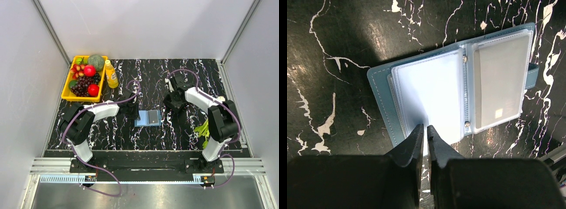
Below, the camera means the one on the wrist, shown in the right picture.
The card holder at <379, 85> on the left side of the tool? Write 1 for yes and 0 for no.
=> 1
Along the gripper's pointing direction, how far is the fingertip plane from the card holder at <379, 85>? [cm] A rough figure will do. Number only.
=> 1
